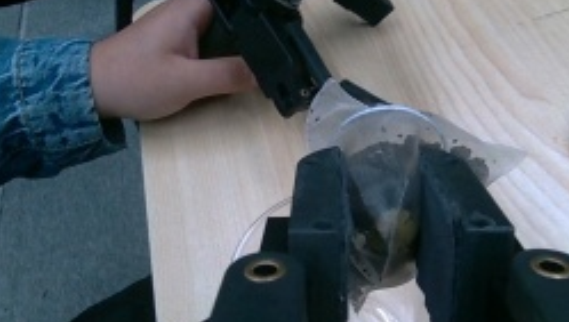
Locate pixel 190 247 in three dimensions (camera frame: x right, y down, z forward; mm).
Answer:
(-52, 49, 288)

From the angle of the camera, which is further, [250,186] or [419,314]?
[250,186]

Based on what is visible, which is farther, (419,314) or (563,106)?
(563,106)

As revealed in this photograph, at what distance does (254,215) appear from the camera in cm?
29.0

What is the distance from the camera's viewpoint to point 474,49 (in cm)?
32.8

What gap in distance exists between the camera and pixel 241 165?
1.025 ft

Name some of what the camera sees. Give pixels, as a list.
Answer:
- small clear sachet (389, 183)

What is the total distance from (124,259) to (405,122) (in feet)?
3.464

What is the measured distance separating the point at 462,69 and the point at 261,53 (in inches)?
5.46

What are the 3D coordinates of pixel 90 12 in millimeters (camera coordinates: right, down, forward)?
(-565, -437, 1512)

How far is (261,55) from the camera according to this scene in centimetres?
27.4

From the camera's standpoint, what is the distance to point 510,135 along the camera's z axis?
28.4 centimetres

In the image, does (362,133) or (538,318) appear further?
(362,133)

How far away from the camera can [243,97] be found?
34.3cm

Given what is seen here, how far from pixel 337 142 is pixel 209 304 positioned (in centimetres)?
18.1

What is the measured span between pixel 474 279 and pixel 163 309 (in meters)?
0.225

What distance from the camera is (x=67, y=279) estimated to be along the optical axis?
3.547 ft

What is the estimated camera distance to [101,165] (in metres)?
1.238
